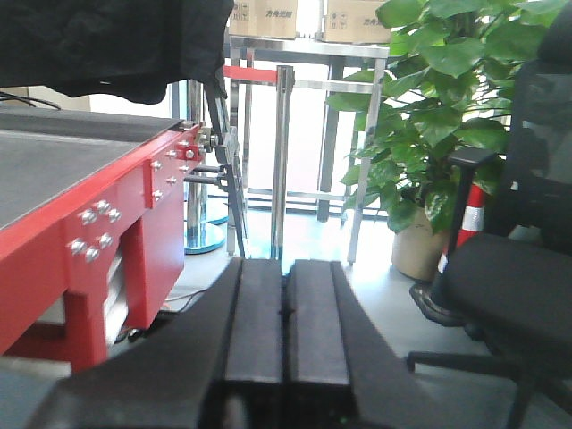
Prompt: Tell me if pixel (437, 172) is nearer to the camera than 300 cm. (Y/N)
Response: Y

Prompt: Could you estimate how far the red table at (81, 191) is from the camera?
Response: 55.3 cm

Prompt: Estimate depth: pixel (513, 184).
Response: 127.6 cm

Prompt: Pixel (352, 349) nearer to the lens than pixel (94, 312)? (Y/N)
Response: Y

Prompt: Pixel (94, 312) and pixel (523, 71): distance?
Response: 127.5 cm

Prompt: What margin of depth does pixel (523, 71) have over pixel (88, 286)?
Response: 72.0 cm

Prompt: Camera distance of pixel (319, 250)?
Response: 211.3 cm

